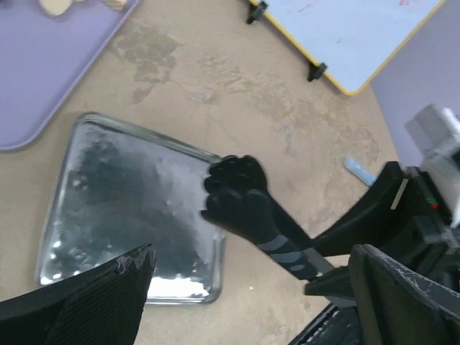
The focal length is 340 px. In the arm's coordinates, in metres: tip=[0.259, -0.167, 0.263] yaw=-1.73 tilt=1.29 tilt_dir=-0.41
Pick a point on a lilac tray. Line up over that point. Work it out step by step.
Lilac tray: at (28, 53)
Spot straight below the gripper: (98, 289)
Error right in the image ≈ -0.104 m
Error up in the image ≈ 0.215 m
Image right, in the arm's axes = (cos(yaw), sin(yaw)) = (cos(-1.73), sin(-1.73)) = (-0.159, -0.987)
Image up, in the arm's axes = (-sin(yaw), cos(yaw)) = (0.987, -0.159)
Move = error right × image right + error up × image up = -0.104 × (-0.159, -0.987) + 0.215 × (0.987, -0.159) = (0.229, 0.068) m
Goal = tip + move = (0.259, -0.167) + (0.229, 0.068) = (0.488, -0.099) m
Distance to move = √(0.229² + 0.068²) = 0.239 m
Lined up before moving (within 0.02 m)? 0.239 ≥ 0.02, so no
